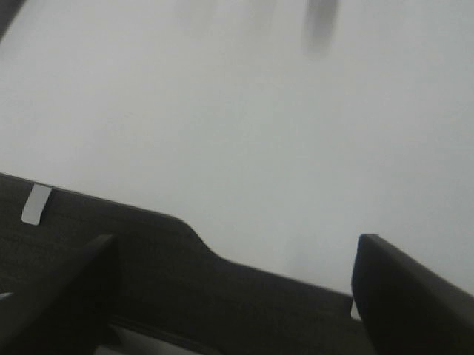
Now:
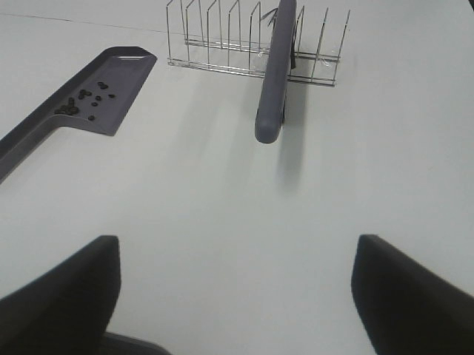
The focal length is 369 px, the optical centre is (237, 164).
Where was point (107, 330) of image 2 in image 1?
[127, 205]
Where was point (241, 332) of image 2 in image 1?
[261, 210]
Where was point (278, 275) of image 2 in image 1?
[302, 152]
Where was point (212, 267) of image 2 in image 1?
[230, 143]
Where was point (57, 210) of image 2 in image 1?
[61, 80]
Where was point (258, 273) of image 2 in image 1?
[280, 150]
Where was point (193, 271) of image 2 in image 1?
[210, 148]
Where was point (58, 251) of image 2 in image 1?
[68, 126]
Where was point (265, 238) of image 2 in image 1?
[290, 111]
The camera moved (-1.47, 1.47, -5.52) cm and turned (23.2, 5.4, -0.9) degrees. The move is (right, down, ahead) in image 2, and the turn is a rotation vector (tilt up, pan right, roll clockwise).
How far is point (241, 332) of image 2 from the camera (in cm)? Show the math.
Match in image 1: (261, 210)
Lens distortion: small
Without the rotation = (261, 210) rotated by (-23.2, -5.4, 0.9) degrees = (225, 380)
Disparity in y = 380 − 332 = 48 px
Pixels from centre = 380 − 164 = 216 px
Depth = (focal length × move down − pixels from centre × move ahead) ÷ disparity = (369 × 1.47 − 216 × (-5.52)) ÷ 48 = (542.43 − (-1192.32)) ÷ 48 = 1734.75 ÷ 48 = 36.1 cm
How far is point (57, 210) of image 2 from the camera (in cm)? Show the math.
Match in image 1: (61, 80)
Lens distortion: small
Without the rotation = (61, 80) rotated by (-23.2, -5.4, 0.9) degrees = (18, 228)
Disparity in x = 18 − 57 = -39 px
Pixels from centre = 18 − 237 = -219 px
Depth = (focal length × move right − pixels from centre × move ahead) ÷ disparity = (369 × (-1.47) − (-219) × (-5.52)) ÷ (-39) = (-542.43 − 1208.88) ÷ (-39) = -1751.31 ÷ (-39) = 44.9 cm
